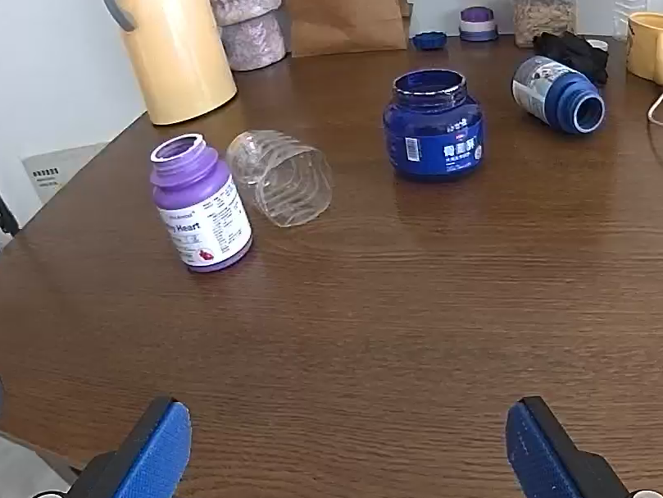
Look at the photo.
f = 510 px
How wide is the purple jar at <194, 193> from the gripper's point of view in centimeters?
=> 6.1 cm
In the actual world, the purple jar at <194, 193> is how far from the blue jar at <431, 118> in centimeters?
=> 19.6 cm
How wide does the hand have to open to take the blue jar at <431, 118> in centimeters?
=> 8.3 cm
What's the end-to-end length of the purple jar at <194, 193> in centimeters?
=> 10.8 cm
